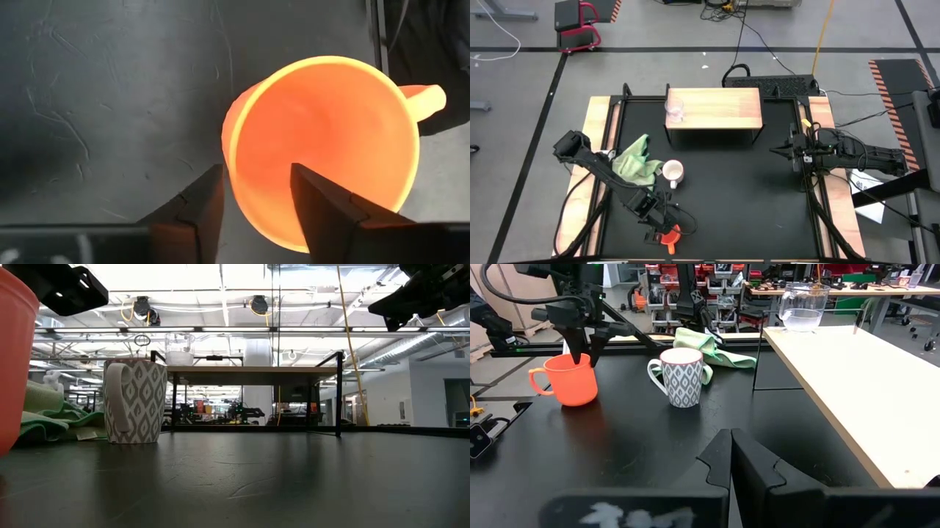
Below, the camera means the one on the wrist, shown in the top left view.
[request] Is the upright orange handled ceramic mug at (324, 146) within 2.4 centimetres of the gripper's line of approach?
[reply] No
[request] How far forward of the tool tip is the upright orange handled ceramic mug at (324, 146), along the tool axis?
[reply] About 0.047 metres, forward only.
